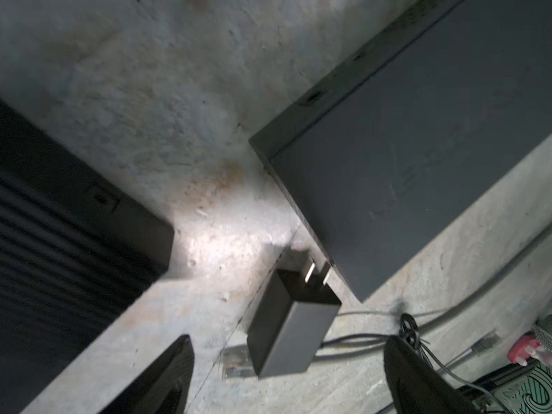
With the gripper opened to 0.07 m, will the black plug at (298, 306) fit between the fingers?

yep

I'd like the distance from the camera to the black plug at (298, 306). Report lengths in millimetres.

The depth is 114 mm.

